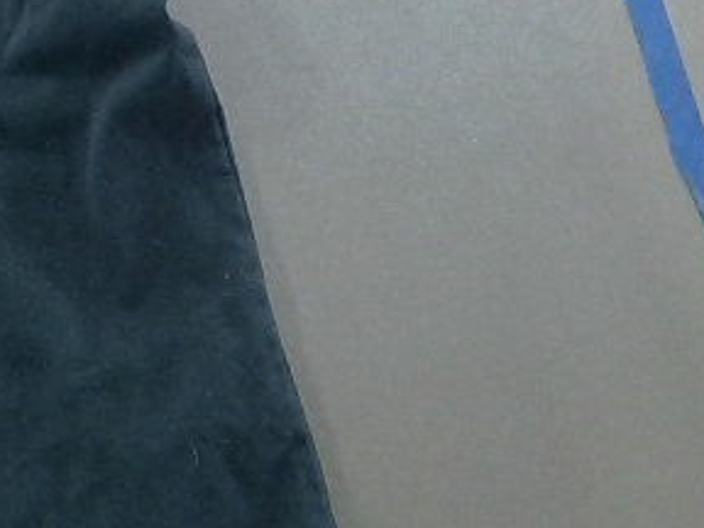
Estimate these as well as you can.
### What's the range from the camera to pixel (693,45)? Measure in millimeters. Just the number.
319

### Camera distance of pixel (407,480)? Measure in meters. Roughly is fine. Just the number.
0.29

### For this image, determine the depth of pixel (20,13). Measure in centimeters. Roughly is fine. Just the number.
32

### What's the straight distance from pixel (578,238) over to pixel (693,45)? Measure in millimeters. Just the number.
64

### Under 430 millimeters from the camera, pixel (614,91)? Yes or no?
Yes.

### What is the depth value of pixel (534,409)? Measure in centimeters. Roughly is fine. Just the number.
29

